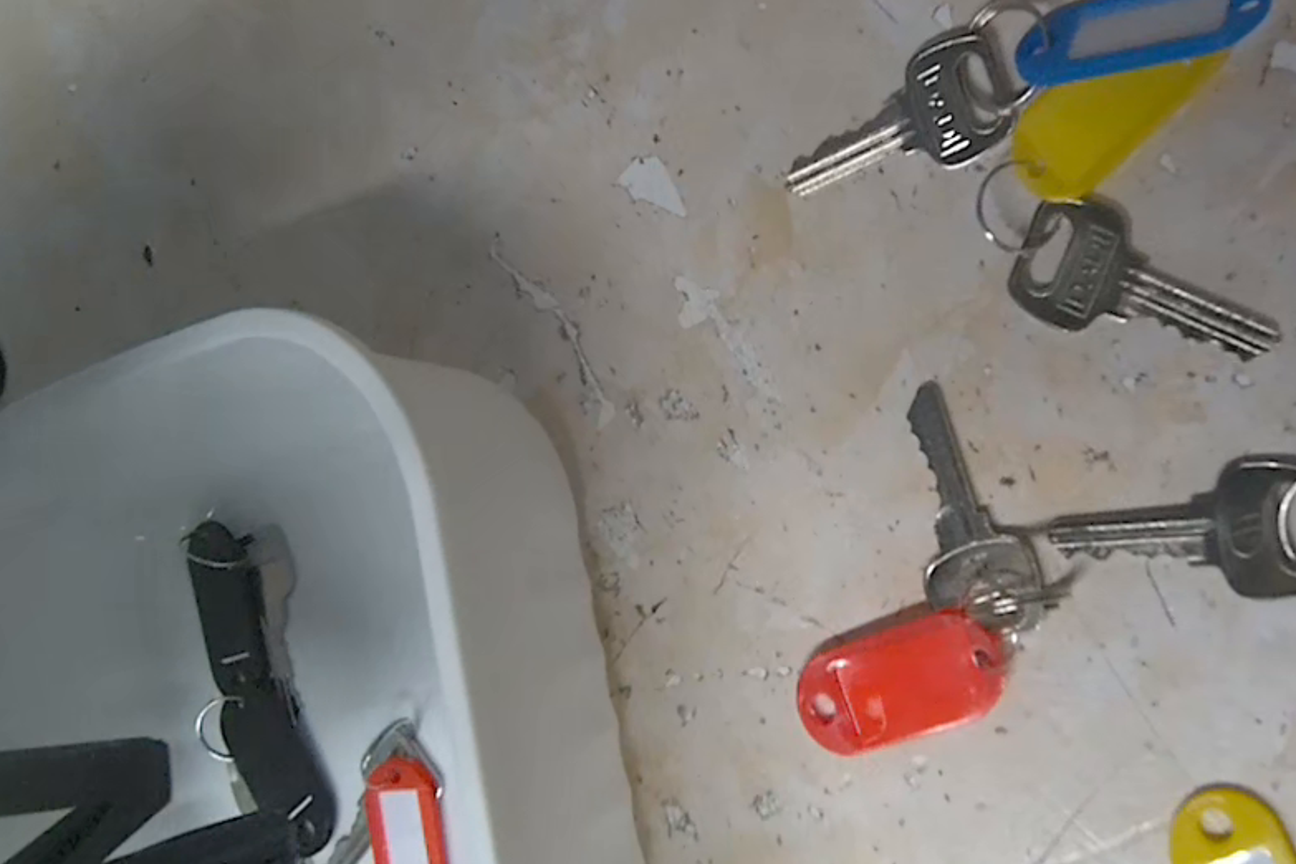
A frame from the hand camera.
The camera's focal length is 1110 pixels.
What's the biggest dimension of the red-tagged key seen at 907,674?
0.048 m.

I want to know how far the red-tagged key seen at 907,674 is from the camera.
0.237 m.

